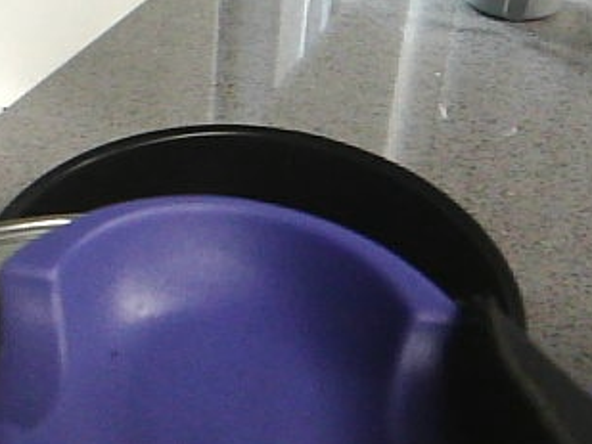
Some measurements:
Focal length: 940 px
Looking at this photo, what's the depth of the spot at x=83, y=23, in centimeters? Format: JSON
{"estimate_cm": 67.8}

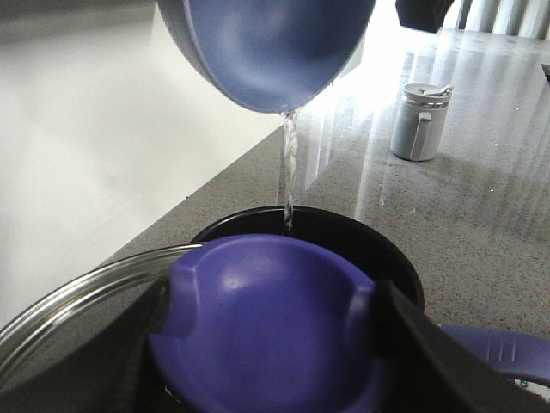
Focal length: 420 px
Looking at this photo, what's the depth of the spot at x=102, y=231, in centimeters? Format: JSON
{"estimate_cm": 49.0}

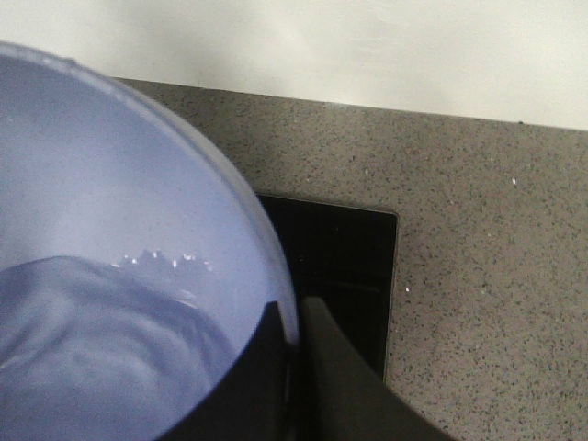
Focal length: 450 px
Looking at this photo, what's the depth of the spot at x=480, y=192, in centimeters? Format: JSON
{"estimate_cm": 39.7}

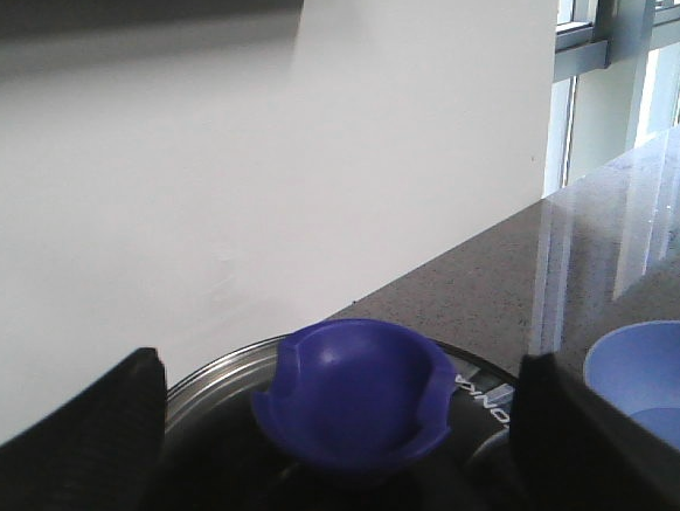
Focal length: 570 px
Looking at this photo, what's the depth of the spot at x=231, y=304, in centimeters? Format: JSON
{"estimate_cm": 46.0}

